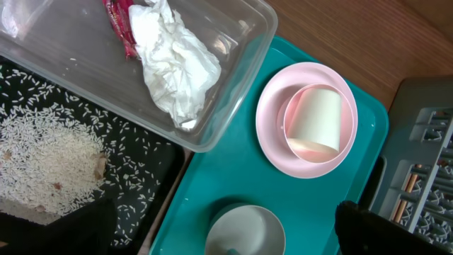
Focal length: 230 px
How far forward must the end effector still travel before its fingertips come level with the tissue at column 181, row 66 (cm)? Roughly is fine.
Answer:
Something like 23cm.
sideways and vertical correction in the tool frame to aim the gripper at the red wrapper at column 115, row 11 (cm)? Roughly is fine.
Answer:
You'd move 13cm to the left and 8cm up.
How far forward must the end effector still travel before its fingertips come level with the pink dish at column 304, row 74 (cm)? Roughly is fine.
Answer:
Something like 31cm.
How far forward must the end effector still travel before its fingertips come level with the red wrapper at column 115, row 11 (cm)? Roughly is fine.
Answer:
Something like 24cm.
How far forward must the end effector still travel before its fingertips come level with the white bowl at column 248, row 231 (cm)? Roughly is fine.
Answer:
Something like 19cm.
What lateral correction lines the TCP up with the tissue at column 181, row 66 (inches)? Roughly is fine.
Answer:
2in to the left, approximately.
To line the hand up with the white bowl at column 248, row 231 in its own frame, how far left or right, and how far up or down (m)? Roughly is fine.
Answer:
Go 0.03m to the right and 0.24m down.
